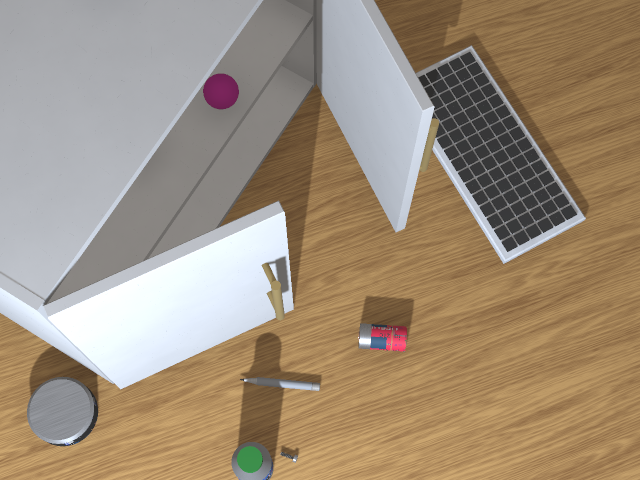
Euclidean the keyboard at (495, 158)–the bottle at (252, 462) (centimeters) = 54
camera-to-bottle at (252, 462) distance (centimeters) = 124
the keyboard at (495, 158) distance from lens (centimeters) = 145
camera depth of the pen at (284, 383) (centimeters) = 136
